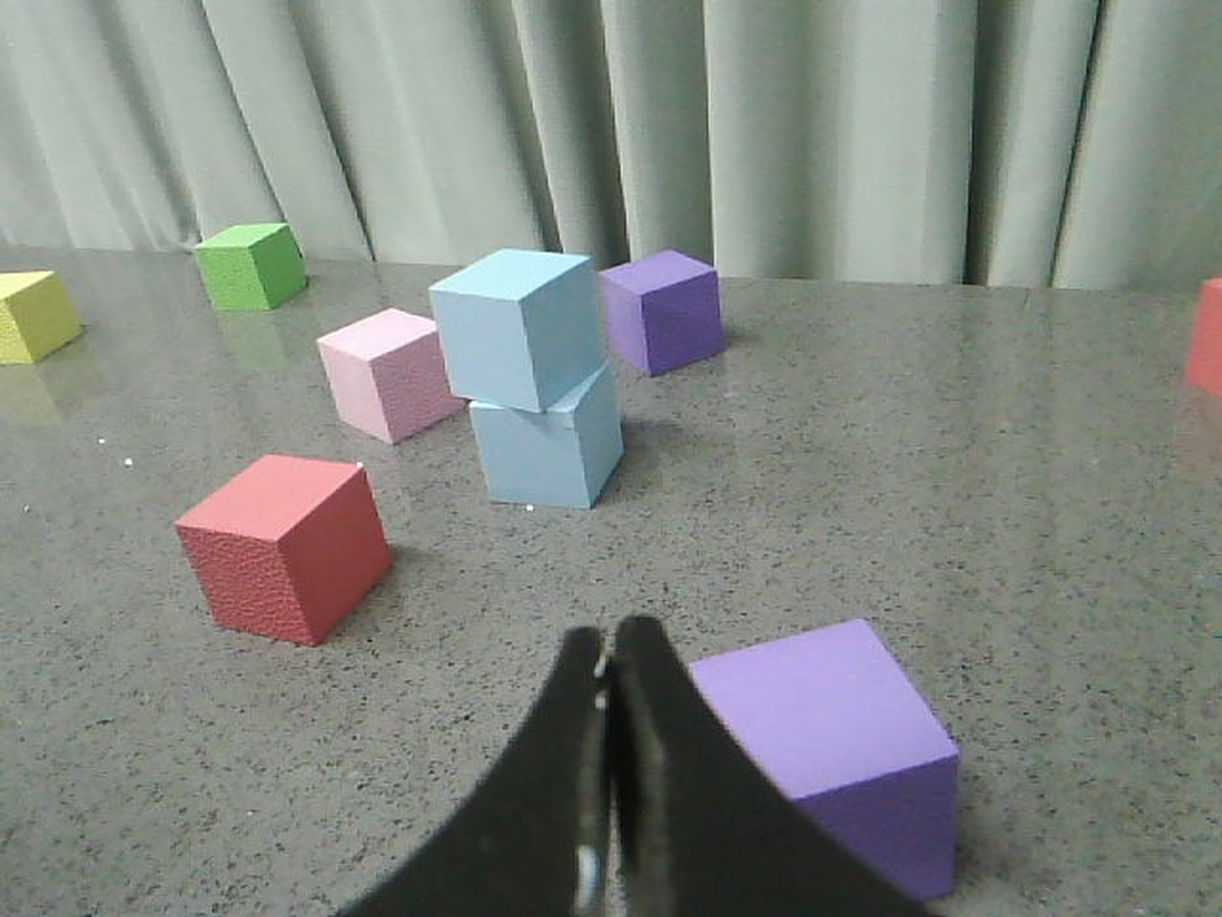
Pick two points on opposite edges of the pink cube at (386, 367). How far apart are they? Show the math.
True size ≈ 8.4 cm
Opposite edges: (367, 317), (412, 434)
Size in the image = √((412 − 367)² + (434 − 317)²) = 125 px
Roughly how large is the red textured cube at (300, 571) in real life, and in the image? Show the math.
True size ≈ 9.2 cm
Opposite edges: (254, 463), (327, 633)
Size in the image = √((327 − 254)² + (633 − 463)²) = 185 px
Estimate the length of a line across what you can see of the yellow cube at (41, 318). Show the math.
True size ≈ 7.4 cm
Opposite edges: (41, 272), (41, 358)
Size in the image = 358 − 272 = 86 px
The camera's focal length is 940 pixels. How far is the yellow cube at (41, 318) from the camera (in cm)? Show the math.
Depth = focal length × true size / size in the image = 940 × 7.4 / 86 = 80.9 cm
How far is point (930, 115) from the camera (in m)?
0.650
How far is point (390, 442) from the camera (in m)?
0.590
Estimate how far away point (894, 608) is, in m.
0.405
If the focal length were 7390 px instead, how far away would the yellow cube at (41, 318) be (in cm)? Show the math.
Depth = focal length × true size / size in the image = 7390 × 7.4 / 86 = 635.9 cm
